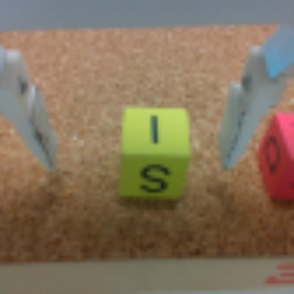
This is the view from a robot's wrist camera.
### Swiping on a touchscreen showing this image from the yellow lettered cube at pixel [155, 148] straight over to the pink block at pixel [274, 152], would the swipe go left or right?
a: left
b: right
b: right

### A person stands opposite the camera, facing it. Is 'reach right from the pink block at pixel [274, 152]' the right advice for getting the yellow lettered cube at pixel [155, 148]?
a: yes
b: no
a: yes

